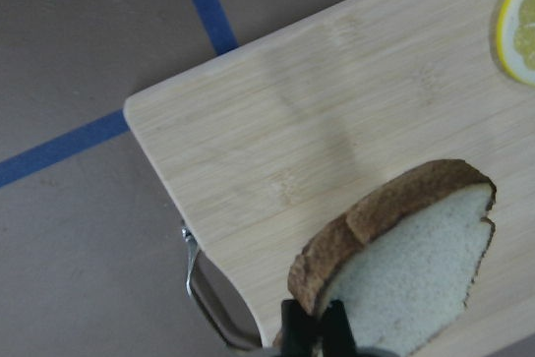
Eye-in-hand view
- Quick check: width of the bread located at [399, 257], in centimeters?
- Maybe 6.3 centimeters.
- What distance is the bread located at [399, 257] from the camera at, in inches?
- The camera is 5.8 inches from the bread located at [399, 257].
